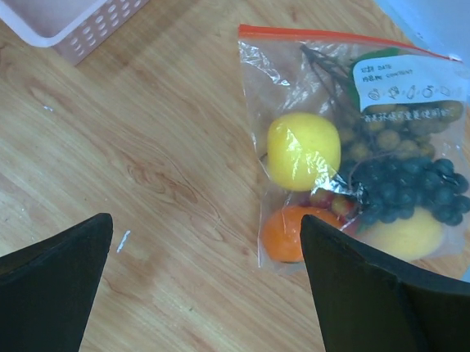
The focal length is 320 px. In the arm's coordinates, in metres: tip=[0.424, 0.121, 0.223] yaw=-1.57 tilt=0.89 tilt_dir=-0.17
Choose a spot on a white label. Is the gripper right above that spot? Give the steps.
White label: pixel (402, 78)
Going straight down, the gripper lands at: (172, 199)
Gap right in the picture ≈ 0.214 m
Gap up in the picture ≈ 0.122 m
Picture right, in the arm's axes = (cos(yaw), sin(yaw)) = (cos(-1.57), sin(-1.57)) = (0.001, -1.000)
Picture up, in the arm's axes = (-sin(yaw), cos(yaw)) = (1.000, 0.001)
Move = gap right × picture right + gap up × picture up = 0.214 × (0.001, -1.000) + 0.122 × (1.000, 0.001) = (0.122, -0.214) m
Target = tip + move = (0.424, 0.121) + (0.122, -0.214) = (0.546, -0.093) m
Length of the move = √(0.122² + (-0.214)²) = 0.246 m
Lined up (within 0.02 m)? 0.246 ≥ 0.02, so no
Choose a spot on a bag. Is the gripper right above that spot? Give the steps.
Bag: pixel (358, 115)
Going straight down, the gripper lands at: (172, 199)
Gap right in the picture ≈ 0.173 m
Gap up in the picture ≈ 0.086 m
Picture right, in the arm's axes = (cos(yaw), sin(yaw)) = (cos(-1.57), sin(-1.57)) = (0.001, -1.000)
Picture up, in the arm's axes = (-sin(yaw), cos(yaw)) = (1.000, 0.001)
Move = gap right × picture right + gap up × picture up = 0.173 × (0.001, -1.000) + 0.086 × (1.000, 0.001) = (0.086, -0.173) m
Target = tip + move = (0.424, 0.121) + (0.086, -0.173) = (0.510, -0.052) m
Length of the move = √(0.086² + (-0.173)²) = 0.193 m
Lined up (within 0.02 m)? 0.193 ≥ 0.02, so no
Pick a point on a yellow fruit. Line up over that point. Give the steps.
Yellow fruit: pixel (304, 144)
Going straight down, the gripper lands at: (172, 199)
Gap right in the picture ≈ 0.115 m
Gap up in the picture ≈ 0.056 m
Picture right, in the arm's axes = (cos(yaw), sin(yaw)) = (cos(-1.57), sin(-1.57)) = (0.001, -1.000)
Picture up, in the arm's axes = (-sin(yaw), cos(yaw)) = (1.000, 0.001)
Move = gap right × picture right + gap up × picture up = 0.115 × (0.001, -1.000) + 0.056 × (1.000, 0.001) = (0.056, -0.115) m
Target = tip + move = (0.424, 0.121) + (0.056, -0.115) = (0.480, 0.006) m
Length of the move = √(0.056² + (-0.115)²) = 0.128 m
Already lined up (within 0.02 m)? 0.128 ≥ 0.02, so no
